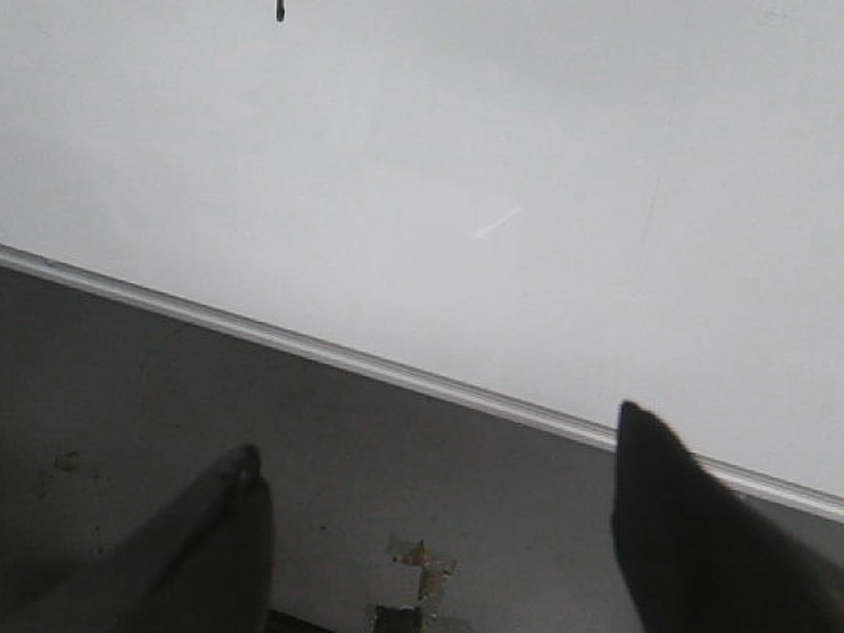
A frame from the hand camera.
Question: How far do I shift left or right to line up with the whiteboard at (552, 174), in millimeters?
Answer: Right 54 mm

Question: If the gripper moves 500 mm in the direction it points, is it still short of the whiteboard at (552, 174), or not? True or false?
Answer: False

